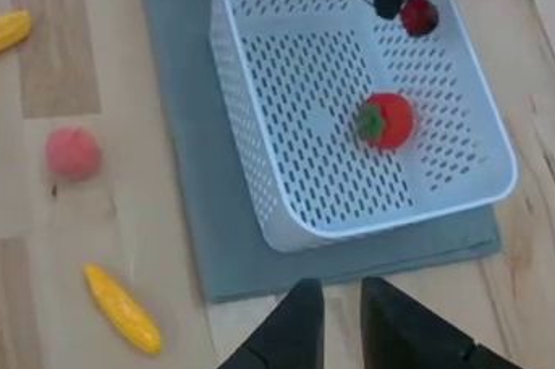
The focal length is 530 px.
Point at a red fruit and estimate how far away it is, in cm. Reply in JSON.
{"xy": [384, 114], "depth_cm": 35.5}
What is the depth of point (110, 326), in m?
0.301
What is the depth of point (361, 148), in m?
0.379
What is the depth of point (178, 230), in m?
0.329
